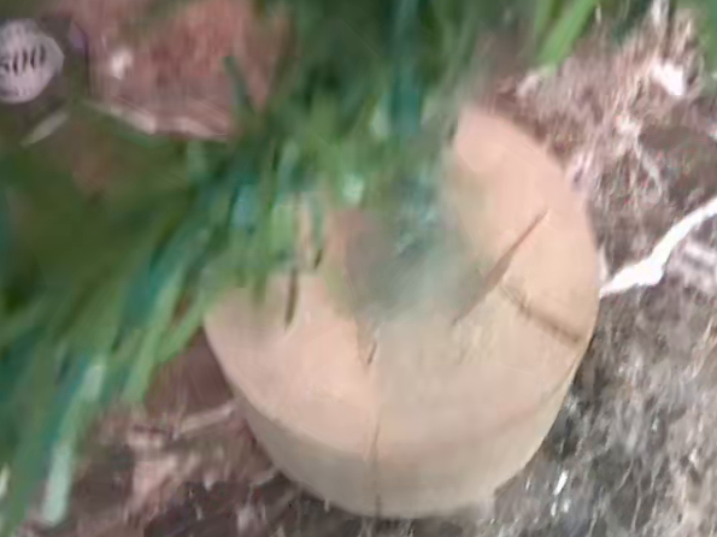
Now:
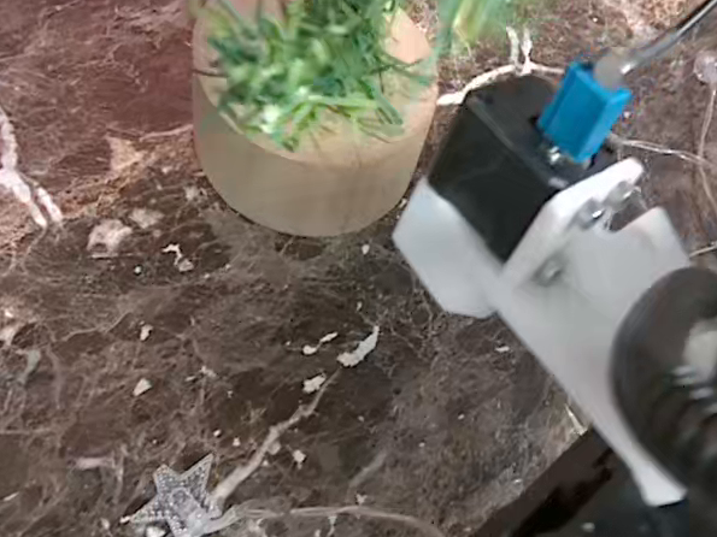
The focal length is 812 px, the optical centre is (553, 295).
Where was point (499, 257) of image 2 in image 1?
moved
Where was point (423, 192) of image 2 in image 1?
moved
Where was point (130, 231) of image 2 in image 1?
out of view
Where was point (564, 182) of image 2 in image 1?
moved
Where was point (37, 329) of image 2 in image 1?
out of view
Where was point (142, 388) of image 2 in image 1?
out of view
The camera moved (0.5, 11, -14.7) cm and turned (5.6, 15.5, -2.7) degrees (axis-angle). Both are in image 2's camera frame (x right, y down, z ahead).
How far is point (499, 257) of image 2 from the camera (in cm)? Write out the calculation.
Match in image 1: it moved, so can't triangulate
Depth ~ 17.9 cm
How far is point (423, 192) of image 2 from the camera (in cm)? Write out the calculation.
Match in image 1: it moved, so can't triangulate
Depth ~ 18.7 cm
